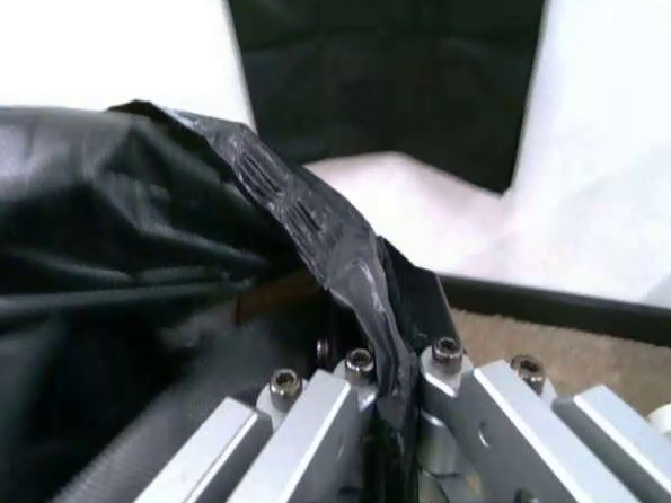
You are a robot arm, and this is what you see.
Input: If I'm looking through this camera, how far away is the surface at (436, 107)? Use millimeters.
Output: 384 millimetres
Input: Measure the surface at (506, 121) to the surface at (310, 97), straight line. Use millimeters.
Output: 209 millimetres
Input: For this image, determine the depth of the surface at (310, 97). Use millimeters.
Output: 416 millimetres
Input: Please tell me the depth of the surface at (619, 81) as seen from the camera. Use millimeters.
Output: 360 millimetres
Input: camera to the surface at (329, 51) longer than camera to the surface at (616, 321)?
Output: No
Input: Find the depth of the surface at (350, 96). Use millimeters.
Output: 407 millimetres
